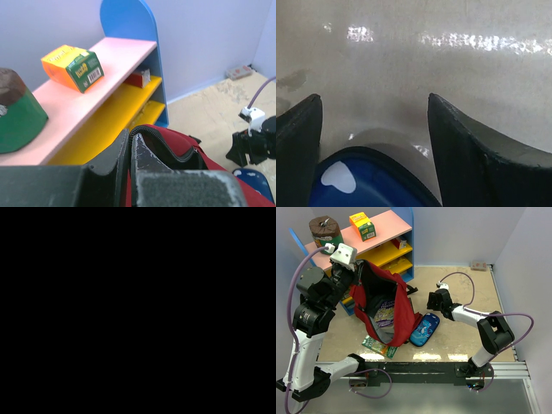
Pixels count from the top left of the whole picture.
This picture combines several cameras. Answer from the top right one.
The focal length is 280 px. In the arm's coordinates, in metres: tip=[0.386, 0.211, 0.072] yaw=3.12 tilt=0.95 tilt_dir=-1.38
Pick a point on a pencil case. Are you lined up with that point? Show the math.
Pencil case: at (371, 202)
Spot straight below the gripper: (396, 94)
Offset right in the image ~ -0.008 m
Offset up in the image ~ -0.063 m
Image right, in the arm's axes = (cos(yaw), sin(yaw)) = (cos(3.12), sin(3.12)) = (-1.000, 0.022)
Image up, in the arm's axes = (-sin(yaw), cos(yaw)) = (-0.022, -1.000)
Move = offset right * image right + offset up * image up = -0.008 * (-1.000, 0.022) + (-0.063) * (-0.022, -1.000) = (0.009, 0.063) m
New position = tip + move = (0.386, 0.211) + (0.009, 0.063) = (0.395, 0.274) m
Length of the move = sqrt(0.009**2 + 0.063**2) = 0.064 m
Lined up (within 0.02 m)? 0.064 >= 0.02, so no
